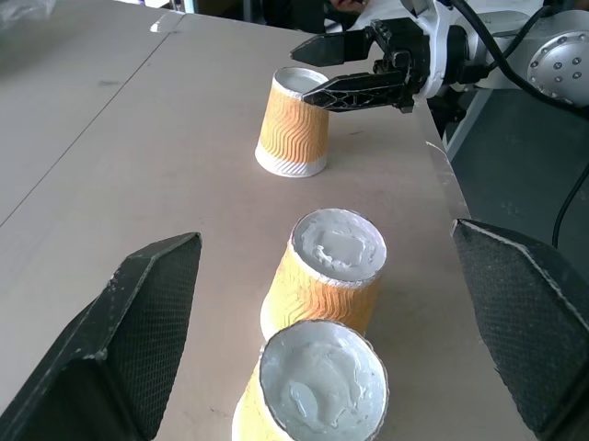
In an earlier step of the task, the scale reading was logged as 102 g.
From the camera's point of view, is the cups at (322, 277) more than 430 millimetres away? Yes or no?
No.
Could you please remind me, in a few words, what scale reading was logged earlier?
It was 102 g.
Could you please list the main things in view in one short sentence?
Three paper cups with ridged orange sides, black gripper fingers and part of another robot arm are in view around a grey-brown tabletop.
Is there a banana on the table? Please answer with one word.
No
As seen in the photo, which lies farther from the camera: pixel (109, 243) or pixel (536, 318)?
Ranking pixel (109, 243) and pixel (536, 318) by depth, the farther comes out as pixel (109, 243).
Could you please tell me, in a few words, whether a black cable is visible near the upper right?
Yes, a black cable is visible.
